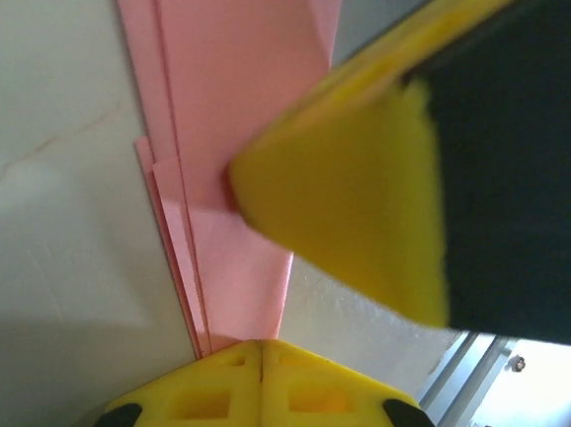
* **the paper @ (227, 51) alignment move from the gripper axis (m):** left 0.007, up 0.068
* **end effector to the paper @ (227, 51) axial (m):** 0.010
